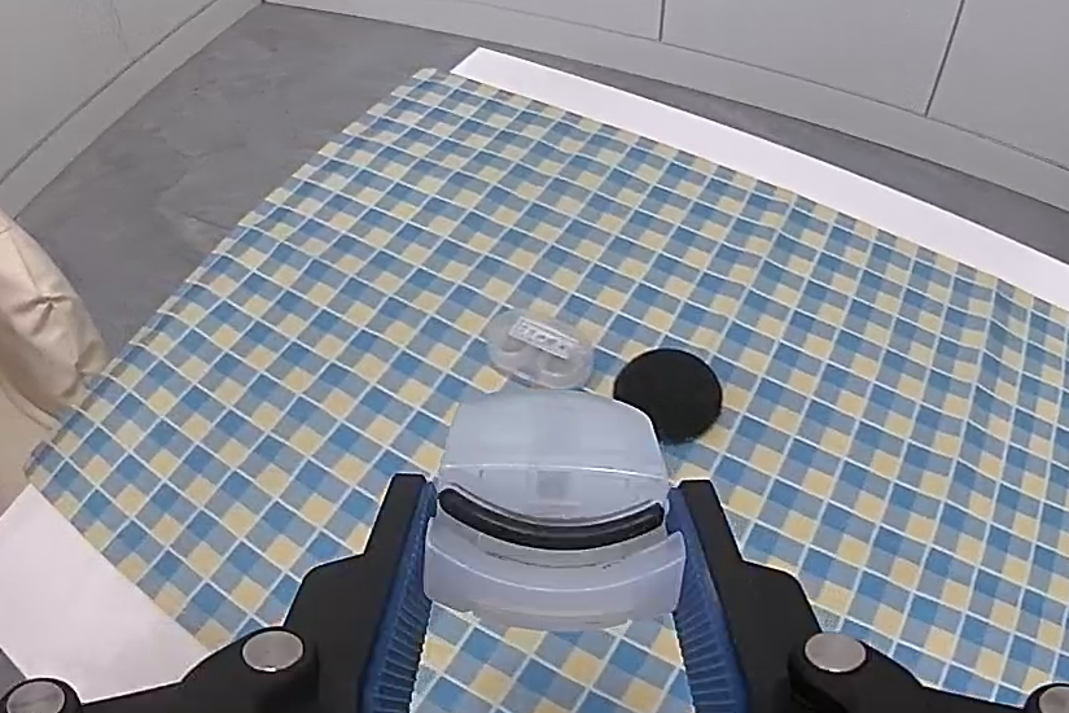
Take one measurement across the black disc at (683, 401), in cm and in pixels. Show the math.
Real size ≈ 5.3 cm
Edge pixels: (636, 358), (710, 426)
Size in pixels = √((710 - 636)² + (426 - 358)²) = 100 px
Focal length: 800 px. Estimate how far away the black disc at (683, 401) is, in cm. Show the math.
Depth = focal length × real size / size in pixels = 800 × 5.3 / 100 = 42.4 cm
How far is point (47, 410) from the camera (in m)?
0.443
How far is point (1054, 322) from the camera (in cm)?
44.0
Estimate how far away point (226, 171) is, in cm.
124.6
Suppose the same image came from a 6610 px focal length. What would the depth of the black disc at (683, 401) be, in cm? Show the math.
Depth = focal length × real size / size in pixels = 6610 × 5.3 / 100 = 350.3 cm
